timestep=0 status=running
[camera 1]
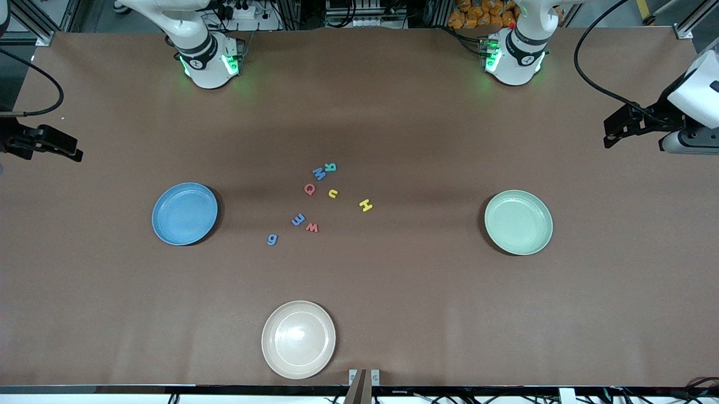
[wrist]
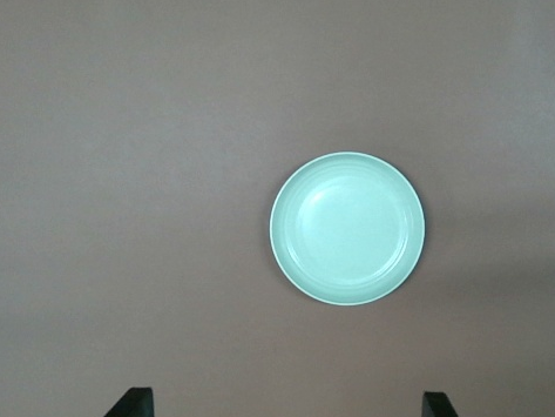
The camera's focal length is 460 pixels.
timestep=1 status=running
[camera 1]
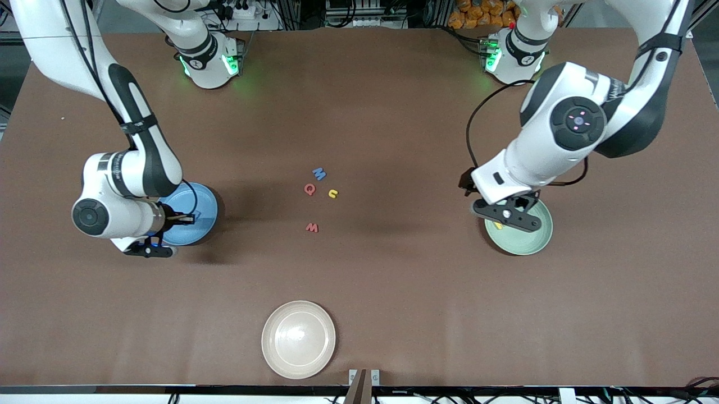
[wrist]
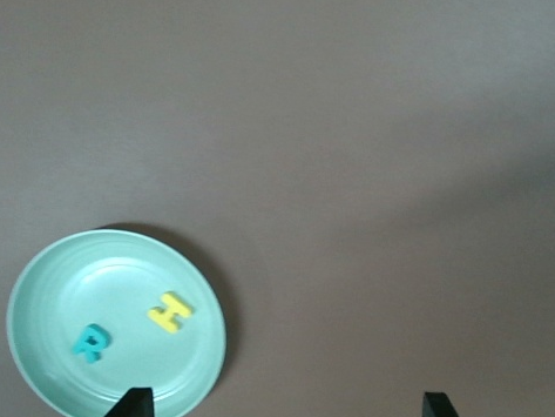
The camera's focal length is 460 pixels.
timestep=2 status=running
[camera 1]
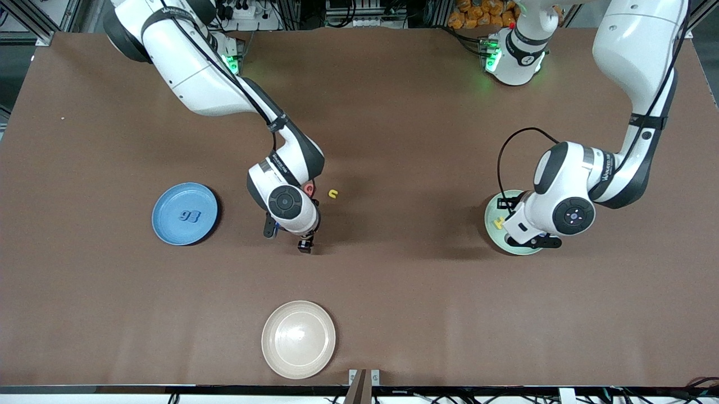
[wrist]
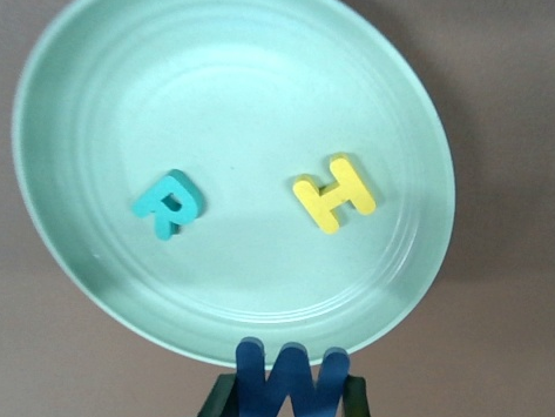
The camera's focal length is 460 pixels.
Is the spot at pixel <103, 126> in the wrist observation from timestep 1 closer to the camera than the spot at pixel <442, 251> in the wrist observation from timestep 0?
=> yep
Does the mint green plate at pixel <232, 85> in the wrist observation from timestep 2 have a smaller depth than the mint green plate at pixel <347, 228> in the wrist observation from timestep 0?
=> yep
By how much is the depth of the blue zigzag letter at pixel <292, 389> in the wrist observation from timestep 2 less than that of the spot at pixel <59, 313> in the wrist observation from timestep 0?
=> 52.4 cm
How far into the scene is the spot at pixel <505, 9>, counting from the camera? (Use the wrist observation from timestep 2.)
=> 17.6 cm
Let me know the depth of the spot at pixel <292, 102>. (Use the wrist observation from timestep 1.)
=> 41.6 cm
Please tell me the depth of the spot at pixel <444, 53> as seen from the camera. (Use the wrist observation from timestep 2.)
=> 18.7 cm
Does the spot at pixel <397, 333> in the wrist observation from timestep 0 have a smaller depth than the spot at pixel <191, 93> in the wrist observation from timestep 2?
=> nope
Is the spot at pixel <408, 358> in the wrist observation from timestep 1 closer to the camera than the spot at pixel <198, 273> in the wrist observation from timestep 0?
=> yep
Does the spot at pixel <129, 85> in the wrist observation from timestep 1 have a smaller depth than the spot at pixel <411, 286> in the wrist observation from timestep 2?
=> nope
